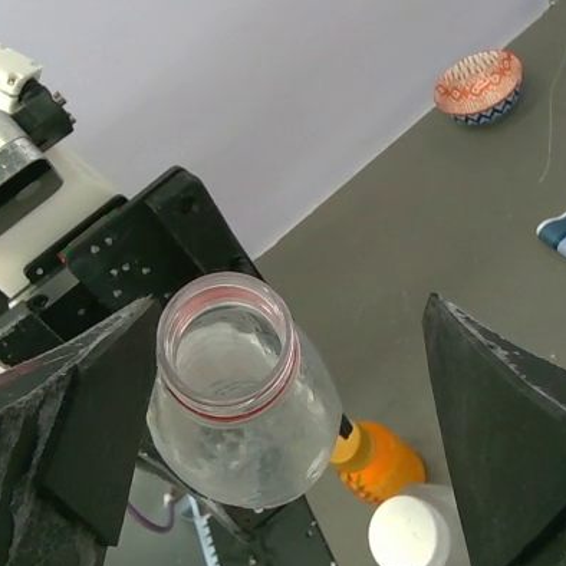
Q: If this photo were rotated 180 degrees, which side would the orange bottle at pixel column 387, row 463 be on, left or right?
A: Left
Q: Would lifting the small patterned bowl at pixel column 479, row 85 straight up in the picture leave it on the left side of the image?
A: No
